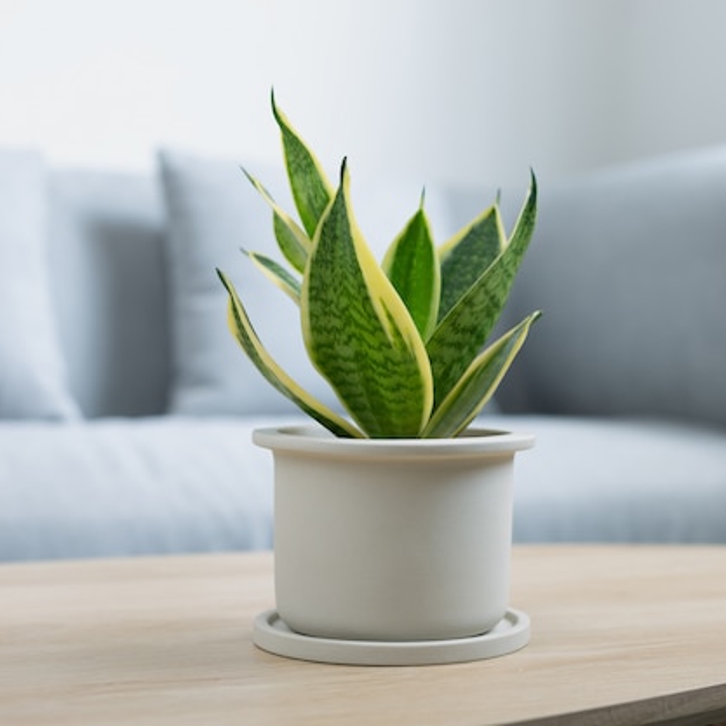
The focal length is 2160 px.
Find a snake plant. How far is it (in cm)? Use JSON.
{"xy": [389, 307], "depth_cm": 105.9}
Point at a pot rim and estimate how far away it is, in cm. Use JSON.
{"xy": [392, 446], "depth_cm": 105.6}
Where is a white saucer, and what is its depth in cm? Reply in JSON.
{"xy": [392, 653], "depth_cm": 105.1}
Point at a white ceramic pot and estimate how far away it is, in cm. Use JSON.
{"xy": [392, 535], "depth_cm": 106.3}
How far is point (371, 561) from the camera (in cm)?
106.2
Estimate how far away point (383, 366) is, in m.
1.069
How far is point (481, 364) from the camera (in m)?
1.094
